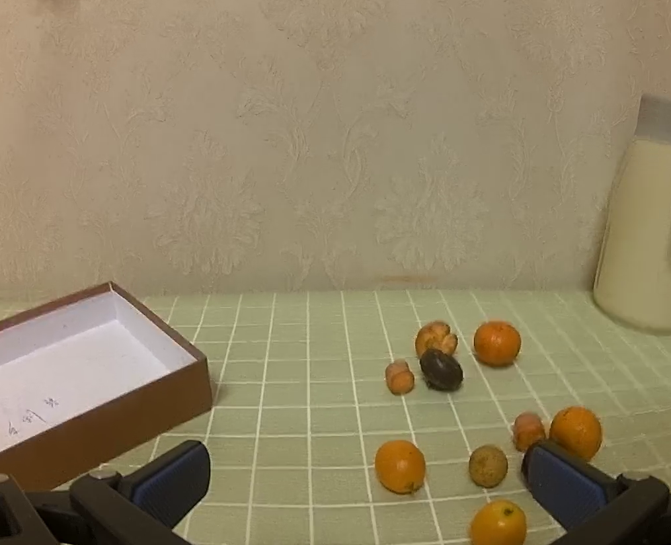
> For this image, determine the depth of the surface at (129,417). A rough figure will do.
12 in.
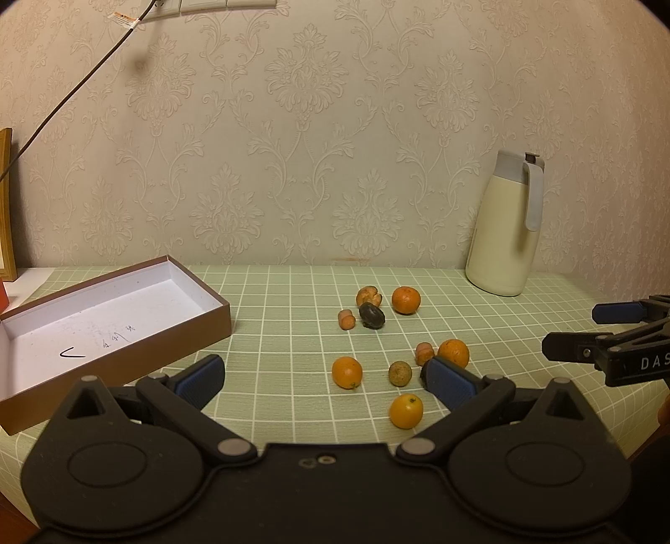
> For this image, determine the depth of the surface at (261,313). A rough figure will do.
17 in.
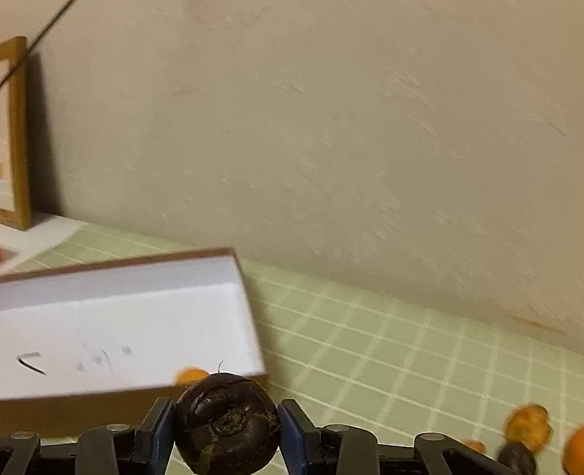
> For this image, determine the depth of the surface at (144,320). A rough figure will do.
16 in.
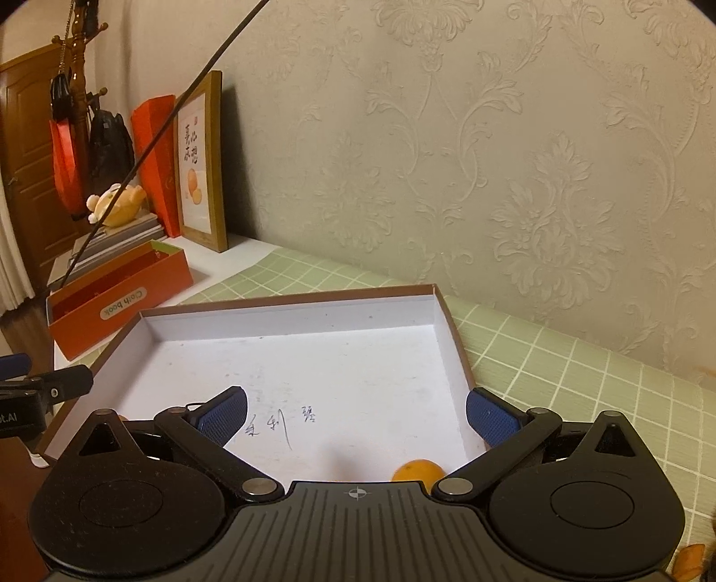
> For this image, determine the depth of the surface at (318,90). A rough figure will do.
15 in.
